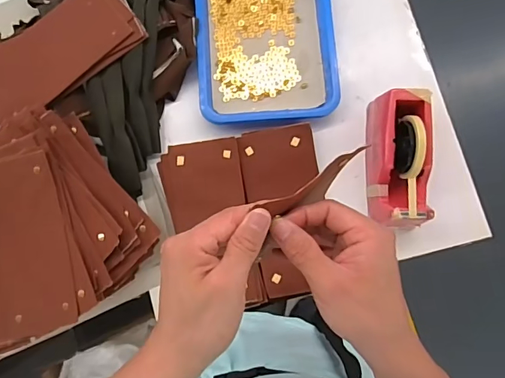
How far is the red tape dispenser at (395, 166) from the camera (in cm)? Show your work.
Endpoints: (398, 88), (400, 227)
True span ≈ 20.8 cm
Apparent span = sqrt((400 - 398)^2 + (227 - 88)^2) = 139 px
Focal length ≈ 420 px
Depth = focal length * true span / apparent span = 420 * 20.8 / 139 = 62.8 cm
